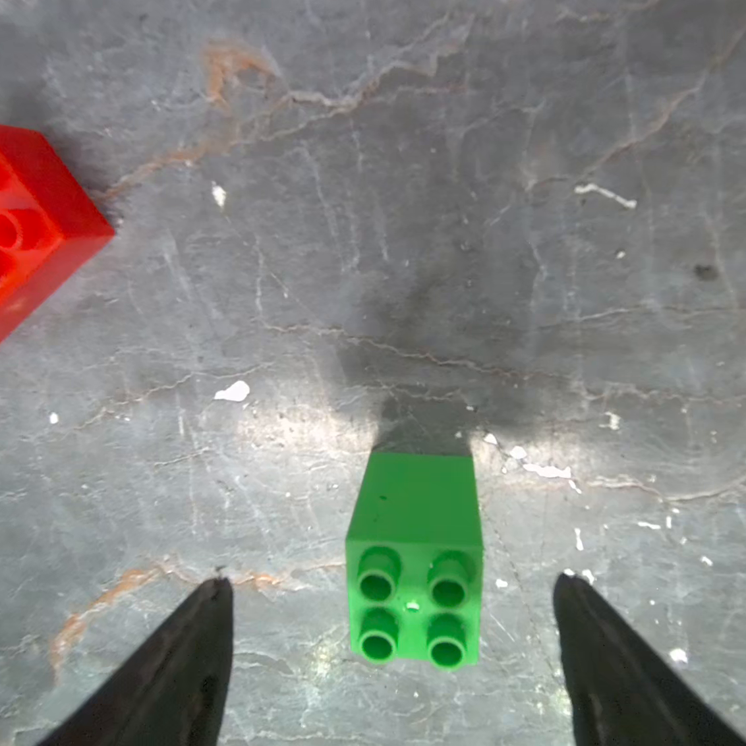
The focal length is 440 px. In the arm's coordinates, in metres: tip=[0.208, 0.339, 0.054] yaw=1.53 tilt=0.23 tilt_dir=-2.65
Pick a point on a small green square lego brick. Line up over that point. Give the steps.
Small green square lego brick: at (414, 571)
Spot straight below the gripper: (401, 582)
Error right in the picture ≈ 0.003 m
Error up in the picture ≈ 0.001 m
Picture right, in the arm's axes = (cos(yaw), sin(yaw)) = (cos(1.53), sin(1.53)) = (0.041, 0.999)
Picture up, in the arm's axes = (-sin(yaw), cos(yaw)) = (-0.999, 0.041)
Move = error right * picture right + error up * picture up = 0.003 * (0.041, 0.999) + 0.001 * (-0.999, 0.041) = (-0.001, 0.003) m
Target = tip + move = (0.208, 0.339) + (-0.001, 0.003) = (0.207, 0.342) m
Distance to move = sqrt((-0.001)^2 + 0.003^2) = 0.003 m
Lined up already (within 0.02 m)? 0.003 < 0.02, so yes
